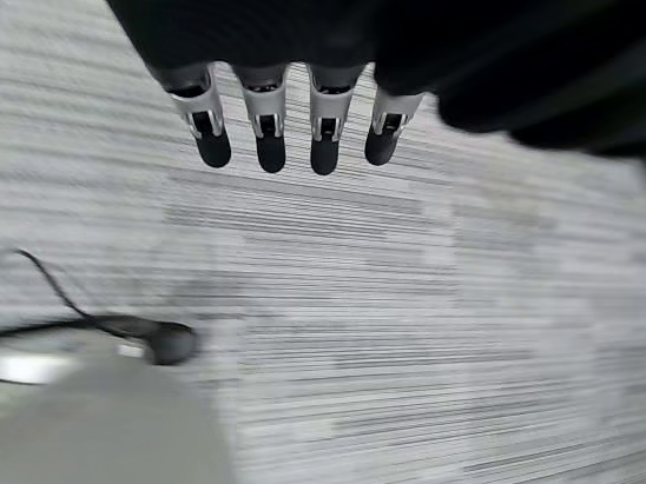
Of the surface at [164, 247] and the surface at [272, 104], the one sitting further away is the surface at [164, 247].
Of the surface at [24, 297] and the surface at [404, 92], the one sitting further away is the surface at [24, 297].
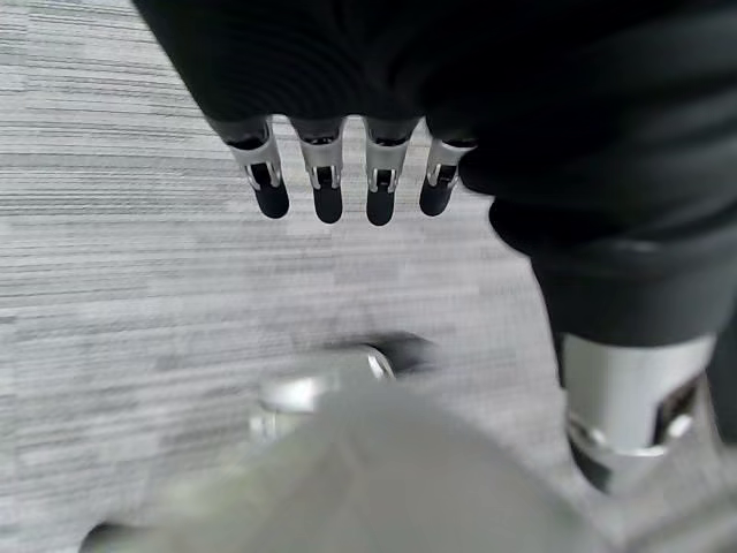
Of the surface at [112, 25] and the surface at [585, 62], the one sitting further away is the surface at [112, 25].
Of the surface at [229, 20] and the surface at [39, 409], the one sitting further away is the surface at [39, 409].
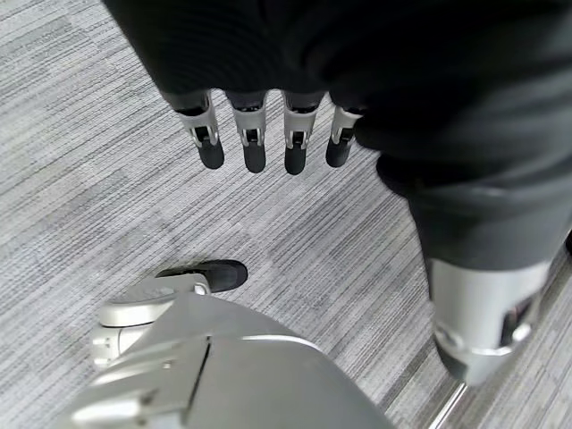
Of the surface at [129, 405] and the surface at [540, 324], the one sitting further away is the surface at [540, 324].
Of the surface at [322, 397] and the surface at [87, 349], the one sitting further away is the surface at [87, 349].
